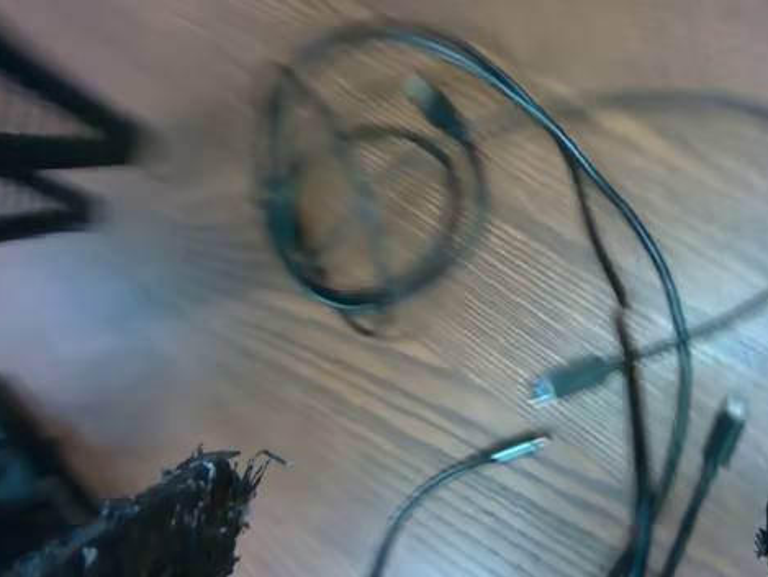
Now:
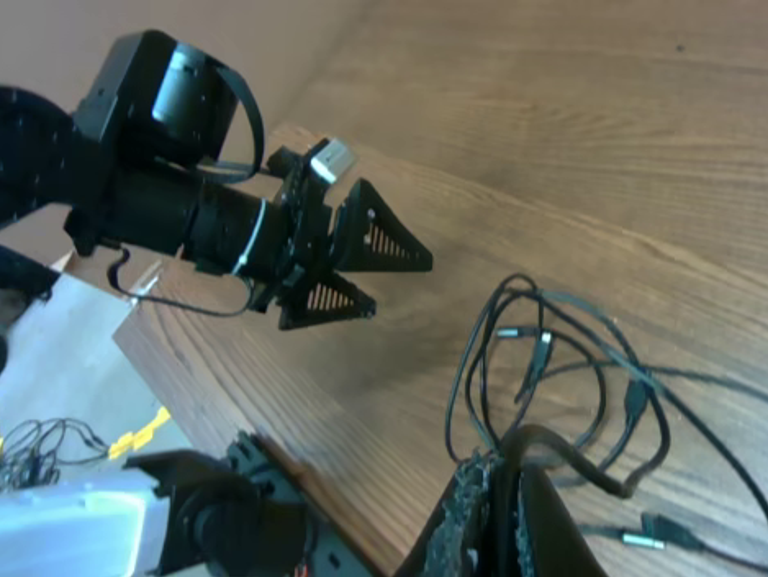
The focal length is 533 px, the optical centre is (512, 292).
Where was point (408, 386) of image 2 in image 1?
[206, 315]
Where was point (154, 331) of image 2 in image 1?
out of view
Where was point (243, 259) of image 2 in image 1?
moved
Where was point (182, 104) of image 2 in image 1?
moved
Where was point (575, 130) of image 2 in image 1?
out of view
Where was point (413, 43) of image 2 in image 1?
out of view
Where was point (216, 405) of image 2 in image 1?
out of view
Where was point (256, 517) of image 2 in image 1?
moved
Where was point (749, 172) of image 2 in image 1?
out of view
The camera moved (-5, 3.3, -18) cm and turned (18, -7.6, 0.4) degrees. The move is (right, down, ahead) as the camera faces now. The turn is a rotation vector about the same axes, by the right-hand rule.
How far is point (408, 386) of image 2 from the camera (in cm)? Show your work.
Match in image 1: (206, 315)
Lens distortion: small
Without the rotation = (206, 315) rotated by (-18, 7.6, -0.4) degrees = (279, 486)
Shift in x = 279 - 408 = -129 px
Pixels from centre = 279 - 512 = -233 px
Depth = (focal length * move right - pixels from centre * move ahead) / shift = (533 * (-5) - (-233) * (-18)) / (-129) = (-2665 - 4194) / (-129) = -6859 / (-129) = 53.2 cm
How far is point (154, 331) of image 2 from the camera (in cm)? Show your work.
Match in image 1: out of view, so can't triangulate
Estimated depth ≈ 77.3 cm
